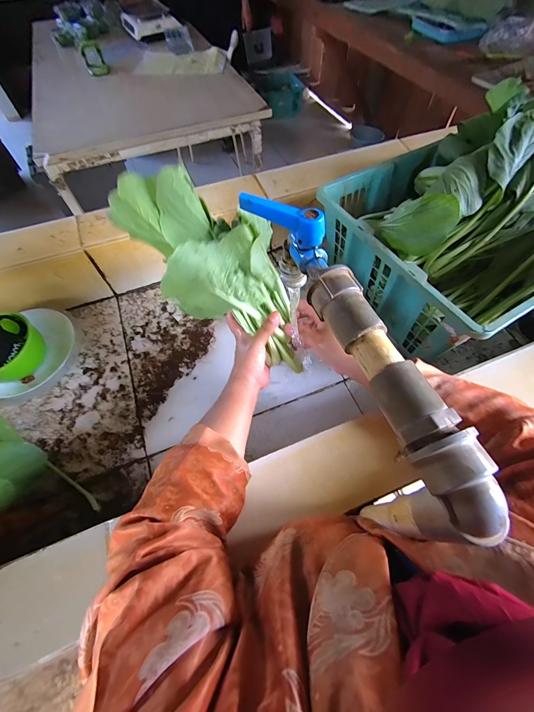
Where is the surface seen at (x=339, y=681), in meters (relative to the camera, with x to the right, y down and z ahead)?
(0.033, 0.147, 0.129)

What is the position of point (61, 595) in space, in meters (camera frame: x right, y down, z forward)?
(-0.219, 0.255, 0.306)

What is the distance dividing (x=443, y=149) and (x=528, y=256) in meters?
0.30

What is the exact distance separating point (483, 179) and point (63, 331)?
32.49 inches

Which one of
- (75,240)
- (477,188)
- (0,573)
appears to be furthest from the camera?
(75,240)

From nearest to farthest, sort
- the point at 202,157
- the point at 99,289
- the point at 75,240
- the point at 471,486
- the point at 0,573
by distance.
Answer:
the point at 471,486, the point at 0,573, the point at 75,240, the point at 99,289, the point at 202,157

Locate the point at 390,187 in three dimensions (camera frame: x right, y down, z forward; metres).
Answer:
(0.260, -0.355, 0.603)

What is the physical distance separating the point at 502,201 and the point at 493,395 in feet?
1.22

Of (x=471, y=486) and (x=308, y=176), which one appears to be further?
(x=308, y=176)

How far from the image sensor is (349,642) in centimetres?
14.3

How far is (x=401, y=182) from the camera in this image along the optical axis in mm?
597

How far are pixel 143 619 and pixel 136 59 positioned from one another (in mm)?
2451

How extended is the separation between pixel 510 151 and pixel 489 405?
42.4cm

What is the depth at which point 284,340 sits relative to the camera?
0.43m

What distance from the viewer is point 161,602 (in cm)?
19.3

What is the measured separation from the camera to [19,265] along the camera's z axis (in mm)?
552

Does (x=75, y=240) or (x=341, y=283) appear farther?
(x=75, y=240)

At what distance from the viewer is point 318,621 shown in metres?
0.16

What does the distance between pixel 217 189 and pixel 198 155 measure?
2.13m

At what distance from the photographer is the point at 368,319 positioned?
19.5 centimetres

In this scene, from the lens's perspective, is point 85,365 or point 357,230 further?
point 85,365

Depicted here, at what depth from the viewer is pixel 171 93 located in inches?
52.54

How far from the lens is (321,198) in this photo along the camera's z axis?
532 mm
